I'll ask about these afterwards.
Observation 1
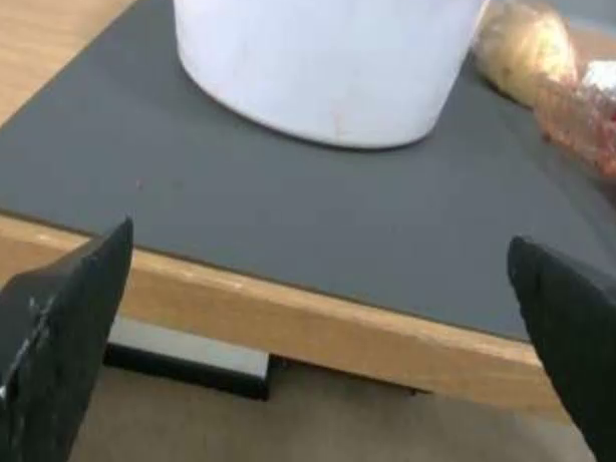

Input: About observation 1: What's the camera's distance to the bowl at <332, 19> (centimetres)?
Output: 25.5
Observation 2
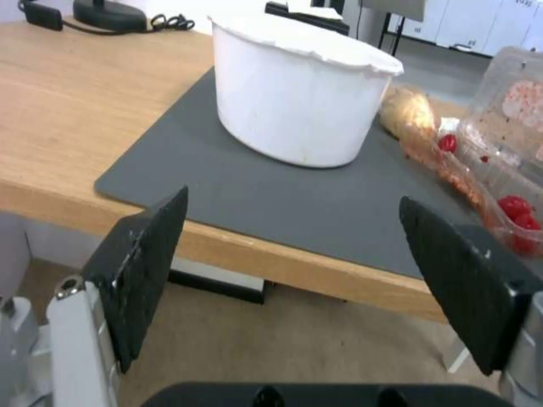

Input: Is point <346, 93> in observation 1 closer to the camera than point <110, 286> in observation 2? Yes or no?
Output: no
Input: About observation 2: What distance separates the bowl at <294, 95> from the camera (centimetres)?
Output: 26.3
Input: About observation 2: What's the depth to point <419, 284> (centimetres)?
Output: 21.4
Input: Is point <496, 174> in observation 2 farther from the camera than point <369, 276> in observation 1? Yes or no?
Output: yes
